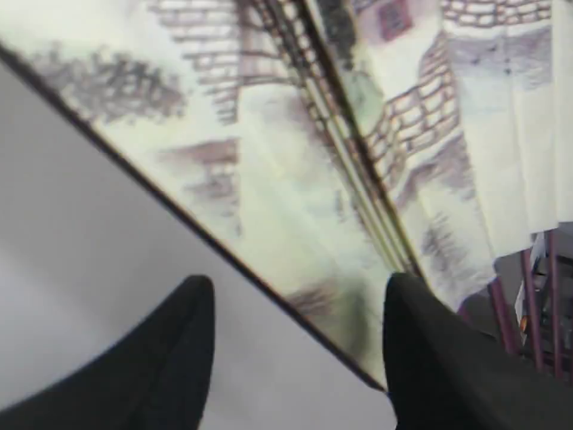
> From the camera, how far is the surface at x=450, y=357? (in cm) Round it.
8
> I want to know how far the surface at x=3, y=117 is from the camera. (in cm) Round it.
19
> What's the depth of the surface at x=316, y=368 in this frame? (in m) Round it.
0.44
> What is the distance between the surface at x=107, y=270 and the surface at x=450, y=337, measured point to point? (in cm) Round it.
19
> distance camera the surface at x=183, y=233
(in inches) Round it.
11
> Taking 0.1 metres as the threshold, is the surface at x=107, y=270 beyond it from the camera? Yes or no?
Yes
